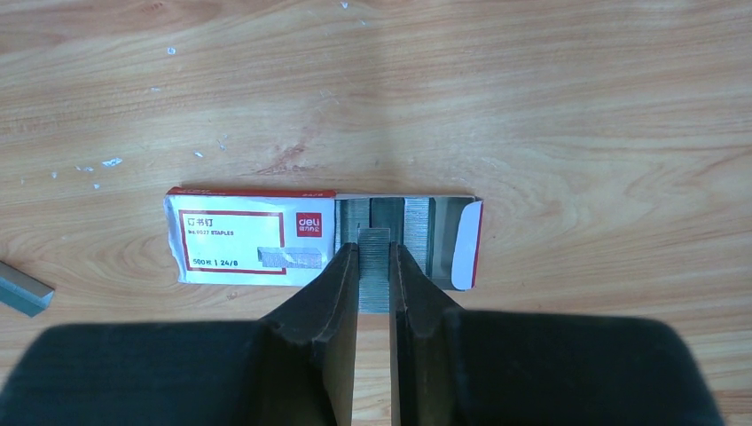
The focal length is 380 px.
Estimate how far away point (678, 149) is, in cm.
14.9
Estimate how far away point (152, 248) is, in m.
0.17
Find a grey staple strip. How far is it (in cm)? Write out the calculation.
Position in the image: (374, 239)
Opposite edges: (373, 228), (373, 312)
Span in the image = 312 - 228 = 84 px
Actual span ≈ 3.3 cm
Distance = focal length × actual span / span in the image = 380 × 3.3 / 84 = 14.9 cm
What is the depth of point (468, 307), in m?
0.17
